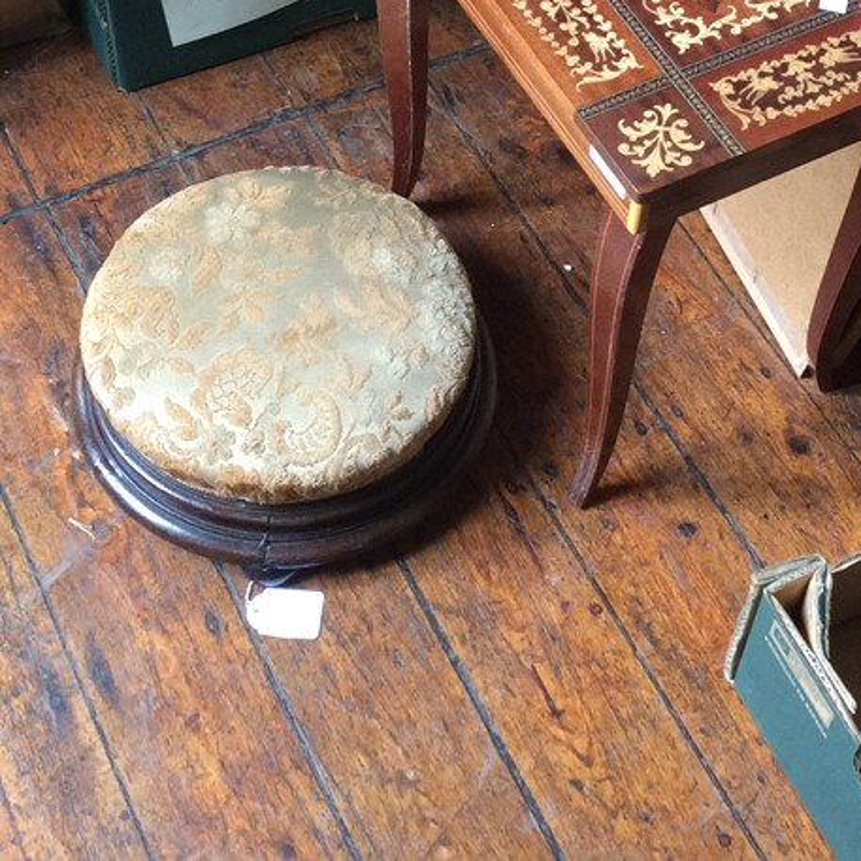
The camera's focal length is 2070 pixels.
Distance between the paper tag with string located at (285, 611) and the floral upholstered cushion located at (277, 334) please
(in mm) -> The vector from the paper tag with string located at (285, 611) to the floral upholstered cushion located at (277, 334) has a length of 208 millimeters.
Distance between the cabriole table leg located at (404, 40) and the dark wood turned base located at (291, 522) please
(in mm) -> The vector from the cabriole table leg located at (404, 40) to the dark wood turned base located at (291, 522) has a length of 370 millimeters.
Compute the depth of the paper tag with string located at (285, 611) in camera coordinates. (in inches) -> From the viewpoint of this photo, the paper tag with string located at (285, 611) is 59.3 inches away.
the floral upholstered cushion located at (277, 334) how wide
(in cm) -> The breadth of the floral upholstered cushion located at (277, 334) is about 28.0 centimeters.
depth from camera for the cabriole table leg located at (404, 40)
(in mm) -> In this image, the depth of the cabriole table leg located at (404, 40) is roughly 1568 millimeters.
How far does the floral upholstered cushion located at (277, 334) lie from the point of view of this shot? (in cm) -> The range from the camera to the floral upholstered cushion located at (277, 334) is 146.8 centimeters.
